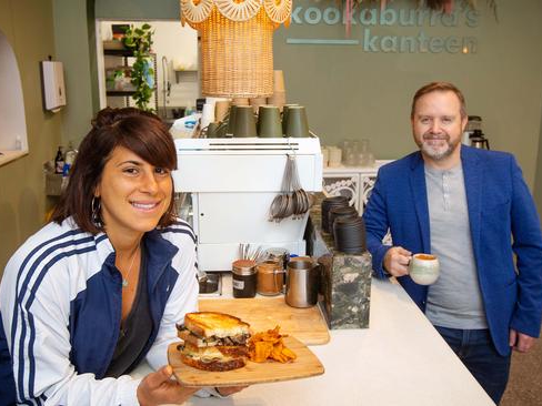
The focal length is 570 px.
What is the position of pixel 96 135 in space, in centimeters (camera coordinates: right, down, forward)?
(-43, -16, 137)

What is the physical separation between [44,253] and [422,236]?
1.39 metres

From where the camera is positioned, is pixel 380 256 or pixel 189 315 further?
pixel 380 256

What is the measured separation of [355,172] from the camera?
4.85m

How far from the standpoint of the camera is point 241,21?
2219 mm

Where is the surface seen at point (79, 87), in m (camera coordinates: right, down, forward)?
(-1.64, -0.99, 4.81)

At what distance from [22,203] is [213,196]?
7.37 feet

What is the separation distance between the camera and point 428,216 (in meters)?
2.15

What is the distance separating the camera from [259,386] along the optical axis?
1.56 metres

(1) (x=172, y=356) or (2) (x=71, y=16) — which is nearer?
(1) (x=172, y=356)

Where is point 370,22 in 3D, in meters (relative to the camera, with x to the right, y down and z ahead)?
(0.87, -1.59, 4.99)

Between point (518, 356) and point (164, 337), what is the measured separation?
2.78 m

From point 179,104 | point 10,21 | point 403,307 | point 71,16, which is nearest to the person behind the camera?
point 403,307

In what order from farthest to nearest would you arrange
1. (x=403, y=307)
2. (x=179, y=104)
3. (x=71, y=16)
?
(x=179, y=104), (x=71, y=16), (x=403, y=307)

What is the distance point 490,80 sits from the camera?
5212mm

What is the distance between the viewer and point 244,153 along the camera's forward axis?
2.16m

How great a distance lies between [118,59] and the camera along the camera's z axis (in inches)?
288

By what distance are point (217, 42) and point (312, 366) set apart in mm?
1465

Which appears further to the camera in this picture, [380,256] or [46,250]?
[380,256]

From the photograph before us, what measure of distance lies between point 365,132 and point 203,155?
3329 mm

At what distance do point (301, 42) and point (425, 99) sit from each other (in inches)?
119

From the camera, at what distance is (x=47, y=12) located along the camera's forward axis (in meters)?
4.48

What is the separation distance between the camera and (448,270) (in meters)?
2.14
